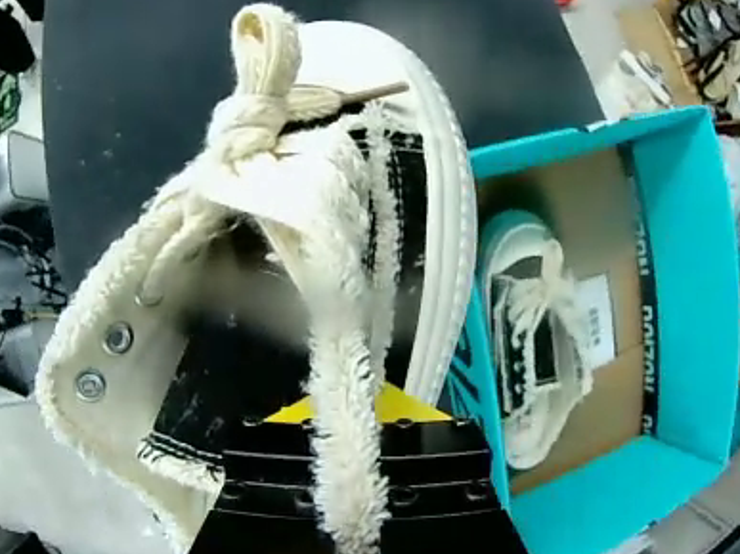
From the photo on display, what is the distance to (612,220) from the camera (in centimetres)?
40.9

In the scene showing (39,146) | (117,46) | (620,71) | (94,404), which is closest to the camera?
(94,404)

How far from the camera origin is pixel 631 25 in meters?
1.10

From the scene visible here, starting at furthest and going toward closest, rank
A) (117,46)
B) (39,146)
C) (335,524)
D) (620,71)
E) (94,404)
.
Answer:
(620,71), (39,146), (117,46), (94,404), (335,524)

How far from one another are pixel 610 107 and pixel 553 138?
1271mm

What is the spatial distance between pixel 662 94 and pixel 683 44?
280mm

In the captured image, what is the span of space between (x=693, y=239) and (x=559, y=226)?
6.19 inches

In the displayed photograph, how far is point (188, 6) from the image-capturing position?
0.37 metres

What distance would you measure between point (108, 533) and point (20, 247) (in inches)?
47.62

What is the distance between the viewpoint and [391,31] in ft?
1.27

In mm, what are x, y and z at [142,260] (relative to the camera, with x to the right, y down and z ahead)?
(-59, -3, 94)

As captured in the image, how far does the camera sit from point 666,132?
0.32 metres

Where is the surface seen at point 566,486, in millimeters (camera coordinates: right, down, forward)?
(238, 260, 402)

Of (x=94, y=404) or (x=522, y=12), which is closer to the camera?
(x=94, y=404)

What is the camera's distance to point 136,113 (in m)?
0.37

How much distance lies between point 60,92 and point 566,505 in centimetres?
79.0

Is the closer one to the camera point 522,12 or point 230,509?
point 230,509

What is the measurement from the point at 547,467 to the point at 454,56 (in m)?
0.50

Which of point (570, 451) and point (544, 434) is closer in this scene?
point (544, 434)

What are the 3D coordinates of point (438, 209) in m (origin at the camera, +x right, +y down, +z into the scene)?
(0.021, -0.021, 0.122)

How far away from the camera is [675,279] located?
0.36 m

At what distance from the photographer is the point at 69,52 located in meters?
0.36

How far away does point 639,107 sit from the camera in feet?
3.73
